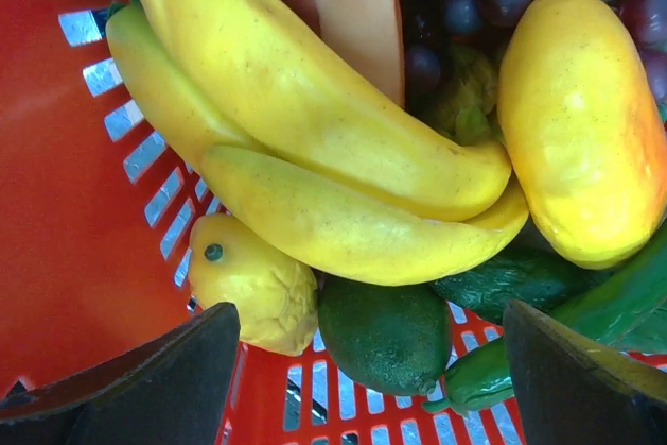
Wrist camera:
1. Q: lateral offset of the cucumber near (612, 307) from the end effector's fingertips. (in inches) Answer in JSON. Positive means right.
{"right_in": 4}
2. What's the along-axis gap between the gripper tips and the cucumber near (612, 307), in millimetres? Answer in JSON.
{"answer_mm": 19}
